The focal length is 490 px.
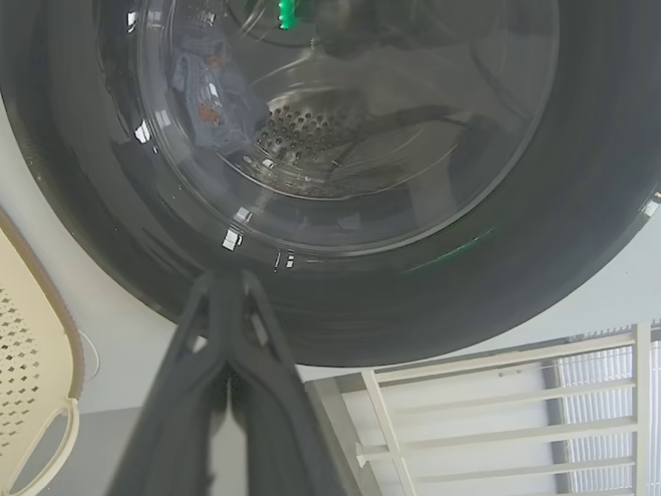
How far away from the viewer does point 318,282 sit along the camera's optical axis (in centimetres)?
42.5

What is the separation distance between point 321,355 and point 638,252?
275 mm

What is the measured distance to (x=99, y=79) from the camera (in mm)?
335

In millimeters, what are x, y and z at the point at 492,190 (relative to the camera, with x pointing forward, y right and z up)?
(395, 121, 44)

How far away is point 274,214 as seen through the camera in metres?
0.436

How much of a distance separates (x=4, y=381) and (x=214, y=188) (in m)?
0.312

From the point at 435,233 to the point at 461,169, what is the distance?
0.177 ft

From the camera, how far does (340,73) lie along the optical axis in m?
0.377

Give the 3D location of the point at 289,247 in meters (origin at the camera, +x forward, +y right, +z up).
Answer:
(0.426, -0.035, 0.000)

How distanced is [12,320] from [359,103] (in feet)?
1.330

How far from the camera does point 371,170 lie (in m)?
0.411

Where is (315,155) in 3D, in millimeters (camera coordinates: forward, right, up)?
(412, -12, 77)

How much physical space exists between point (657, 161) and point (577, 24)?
0.106m

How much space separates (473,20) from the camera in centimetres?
34.8

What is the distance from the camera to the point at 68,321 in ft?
1.547

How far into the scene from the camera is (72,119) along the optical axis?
13.44 inches

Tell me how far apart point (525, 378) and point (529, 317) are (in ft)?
4.257

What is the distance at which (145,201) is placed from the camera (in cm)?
38.3
